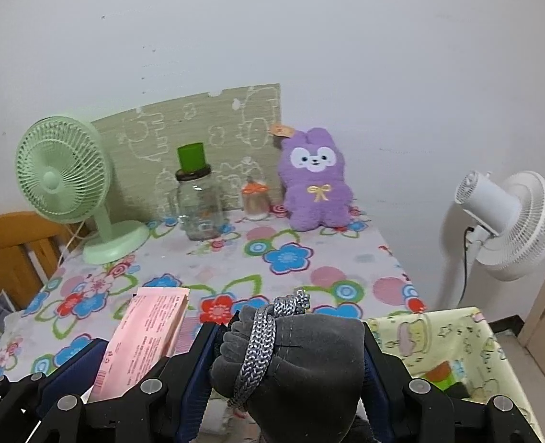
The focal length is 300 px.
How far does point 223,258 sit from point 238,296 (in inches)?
4.54

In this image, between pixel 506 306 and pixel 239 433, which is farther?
pixel 506 306

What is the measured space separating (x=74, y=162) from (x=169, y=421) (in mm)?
503

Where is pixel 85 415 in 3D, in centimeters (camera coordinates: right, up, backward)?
(-5.5, -5.3, -5.8)

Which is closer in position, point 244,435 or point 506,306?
point 244,435

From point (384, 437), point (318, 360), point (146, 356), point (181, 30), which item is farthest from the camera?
point (181, 30)

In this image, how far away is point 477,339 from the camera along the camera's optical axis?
190mm

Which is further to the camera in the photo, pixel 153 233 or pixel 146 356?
pixel 153 233

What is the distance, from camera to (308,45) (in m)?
0.558

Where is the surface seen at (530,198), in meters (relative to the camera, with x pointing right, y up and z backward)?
(0.587, 0.076, -0.483)

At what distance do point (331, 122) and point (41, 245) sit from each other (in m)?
0.876

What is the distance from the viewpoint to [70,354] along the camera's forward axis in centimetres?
32.4

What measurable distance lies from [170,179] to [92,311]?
0.366 meters

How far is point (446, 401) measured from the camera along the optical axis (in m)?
0.059

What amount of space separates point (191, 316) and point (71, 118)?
1.284 ft

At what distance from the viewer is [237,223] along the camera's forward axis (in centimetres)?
63.4

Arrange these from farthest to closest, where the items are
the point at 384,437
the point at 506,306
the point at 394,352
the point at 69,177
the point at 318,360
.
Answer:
the point at 506,306
the point at 69,177
the point at 394,352
the point at 318,360
the point at 384,437

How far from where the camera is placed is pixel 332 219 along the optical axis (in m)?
0.562

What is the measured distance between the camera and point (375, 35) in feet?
1.779

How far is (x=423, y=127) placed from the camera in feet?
2.081

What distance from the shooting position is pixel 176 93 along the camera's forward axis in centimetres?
59.3

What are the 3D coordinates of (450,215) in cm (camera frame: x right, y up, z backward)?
(50.8, 3.0, -73.7)

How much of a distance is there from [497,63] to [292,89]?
1.899 feet
